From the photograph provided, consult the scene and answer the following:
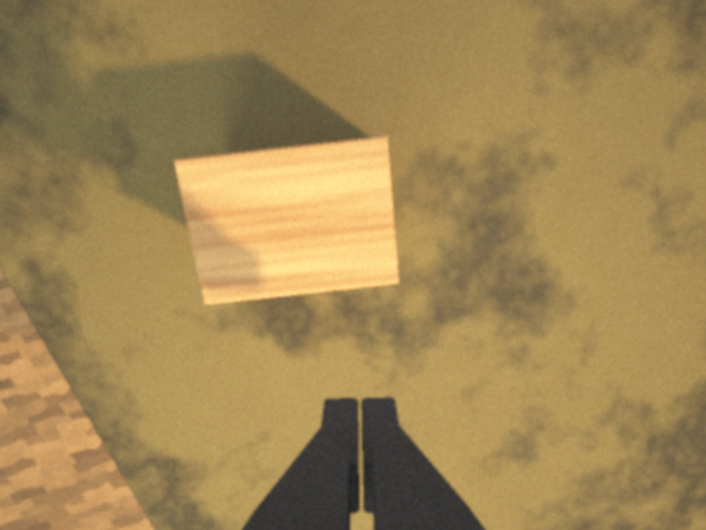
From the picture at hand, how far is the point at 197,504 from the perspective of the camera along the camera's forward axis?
0.841 feet

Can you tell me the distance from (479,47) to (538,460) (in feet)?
0.674

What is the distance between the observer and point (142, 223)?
221mm

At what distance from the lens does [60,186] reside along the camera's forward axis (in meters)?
0.217

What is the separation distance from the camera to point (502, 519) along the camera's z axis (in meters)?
0.264

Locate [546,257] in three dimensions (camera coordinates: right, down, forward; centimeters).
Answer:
(9.0, -0.3, 22.9)

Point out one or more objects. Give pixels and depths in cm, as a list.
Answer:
- block [290,219]: 15.3 cm

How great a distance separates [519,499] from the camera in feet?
0.856

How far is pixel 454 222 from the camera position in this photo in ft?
0.736

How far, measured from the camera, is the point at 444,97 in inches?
8.34

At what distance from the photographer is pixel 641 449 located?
0.255 meters

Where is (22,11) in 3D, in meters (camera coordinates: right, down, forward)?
(-0.129, -0.098, 0.201)

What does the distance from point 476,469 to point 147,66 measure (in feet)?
0.812
